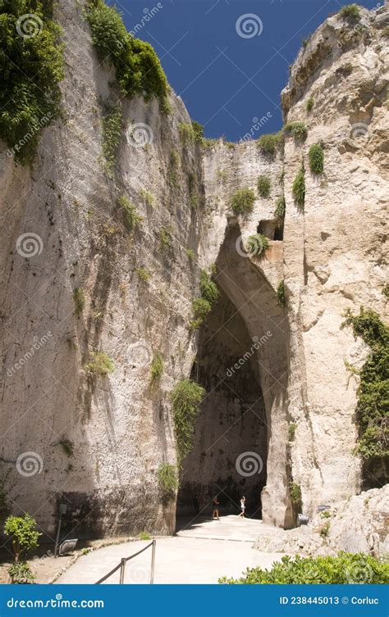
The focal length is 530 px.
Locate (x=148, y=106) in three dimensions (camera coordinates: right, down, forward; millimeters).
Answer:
(-1609, -7007, 18297)

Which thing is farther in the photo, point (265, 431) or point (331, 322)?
point (265, 431)

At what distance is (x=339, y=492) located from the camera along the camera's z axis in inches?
586

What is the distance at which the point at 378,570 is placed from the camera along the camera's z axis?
24.0 ft

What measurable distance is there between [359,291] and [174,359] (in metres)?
6.54

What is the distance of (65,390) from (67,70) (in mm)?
8793

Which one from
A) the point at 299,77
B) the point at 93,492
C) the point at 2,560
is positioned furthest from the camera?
the point at 299,77

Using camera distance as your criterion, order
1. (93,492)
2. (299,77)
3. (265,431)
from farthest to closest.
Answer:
(265,431) > (299,77) > (93,492)

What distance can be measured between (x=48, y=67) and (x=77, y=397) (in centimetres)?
781

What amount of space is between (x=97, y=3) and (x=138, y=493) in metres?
14.6

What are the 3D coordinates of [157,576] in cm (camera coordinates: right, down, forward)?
(-63, 455, 894)

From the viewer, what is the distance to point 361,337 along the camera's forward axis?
53.6 ft

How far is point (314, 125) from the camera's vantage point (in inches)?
795

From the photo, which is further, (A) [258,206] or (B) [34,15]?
(A) [258,206]

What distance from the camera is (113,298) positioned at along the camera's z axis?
50.0 ft

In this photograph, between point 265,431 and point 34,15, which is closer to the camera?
point 34,15

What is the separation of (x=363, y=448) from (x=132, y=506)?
259 inches

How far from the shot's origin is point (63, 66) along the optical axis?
14234 mm

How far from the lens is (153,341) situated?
1695 cm

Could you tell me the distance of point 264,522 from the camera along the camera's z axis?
20.8 meters

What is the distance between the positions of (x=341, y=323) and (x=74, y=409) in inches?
348

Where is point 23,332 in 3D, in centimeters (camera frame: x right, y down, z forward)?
(-384, 53, 1182)

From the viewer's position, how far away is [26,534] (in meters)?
9.96
